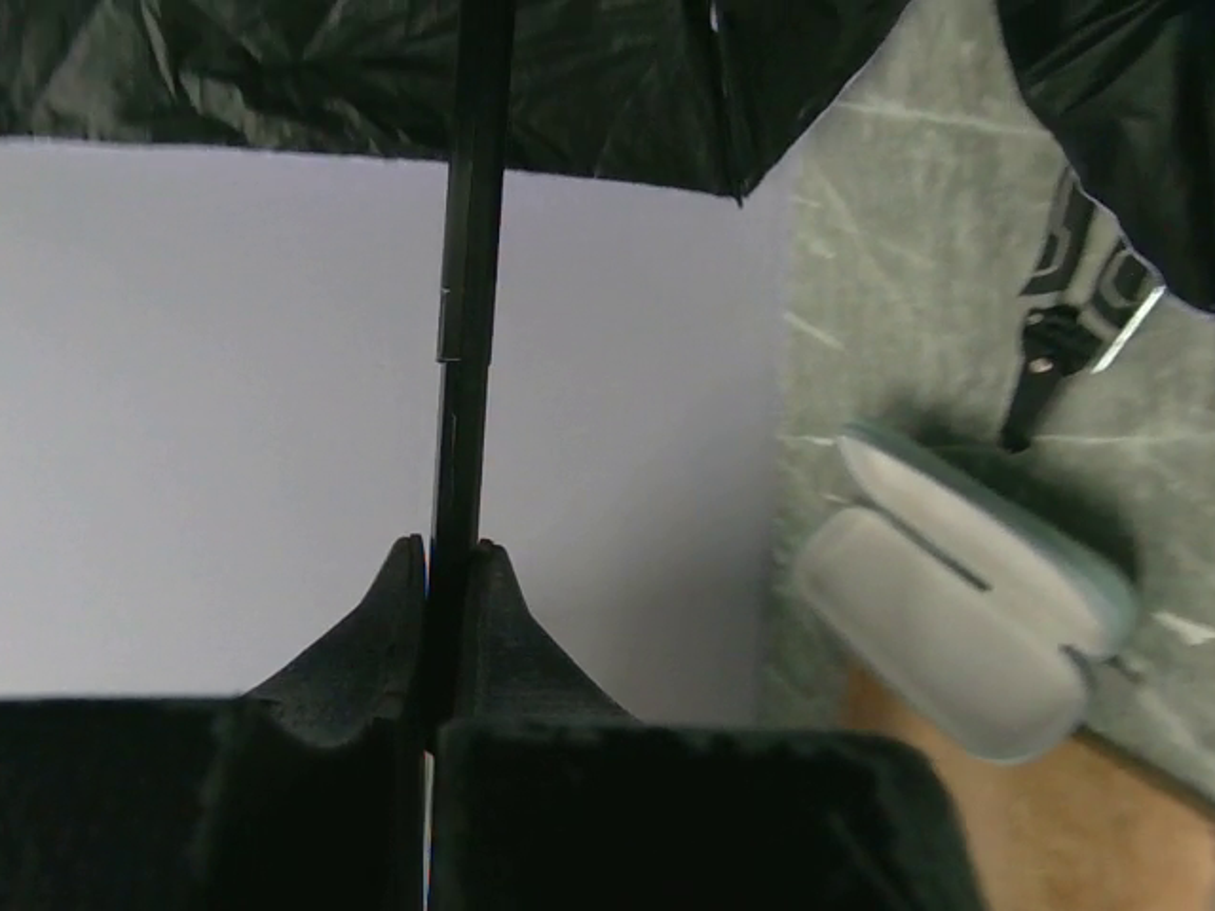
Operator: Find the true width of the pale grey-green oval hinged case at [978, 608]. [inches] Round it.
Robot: 7 in
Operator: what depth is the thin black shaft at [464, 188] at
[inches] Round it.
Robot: 5 in
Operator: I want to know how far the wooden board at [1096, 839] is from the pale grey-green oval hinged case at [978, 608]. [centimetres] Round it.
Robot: 12 cm
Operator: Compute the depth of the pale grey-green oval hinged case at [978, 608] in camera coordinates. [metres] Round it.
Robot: 0.46 m
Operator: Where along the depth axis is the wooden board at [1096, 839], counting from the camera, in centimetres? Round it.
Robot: 41 cm
